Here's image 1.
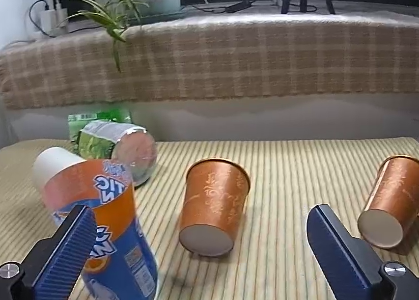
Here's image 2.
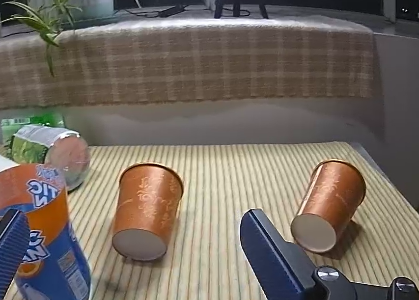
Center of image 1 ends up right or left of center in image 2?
left
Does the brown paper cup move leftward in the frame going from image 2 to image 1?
no
